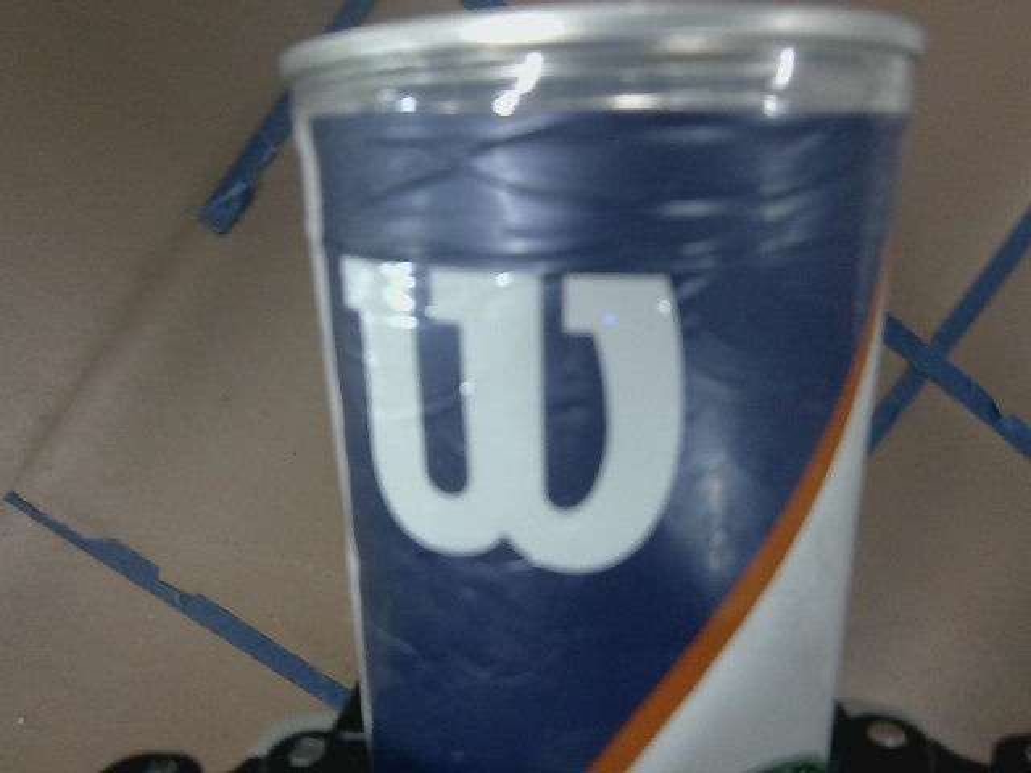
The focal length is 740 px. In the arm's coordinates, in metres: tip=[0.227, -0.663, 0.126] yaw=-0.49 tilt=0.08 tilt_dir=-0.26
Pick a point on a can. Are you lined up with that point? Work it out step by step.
Can: pixel (600, 224)
Going straight down, the gripper lands at: (575, 661)
Gap right in the image: about 0.007 m
Gap up in the image: about 0.093 m
Image right, in the arm's axes = (cos(yaw), sin(yaw)) = (cos(-0.49), sin(-0.49)) = (0.882, -0.471)
Image up, in the arm's axes = (-sin(yaw), cos(yaw)) = (0.471, 0.882)
Move = gap right * image right + gap up * image up = 0.007 * (0.882, -0.471) + 0.093 * (0.471, 0.882) = (0.050, 0.079) m
Target = tip + move = (0.227, -0.663) + (0.050, 0.079) = (0.277, -0.584) m
Length of the move = sqrt(0.050^2 + 0.079^2) = 0.093 m
Lined up (within 0.02 m)? 0.093 >= 0.02, so no
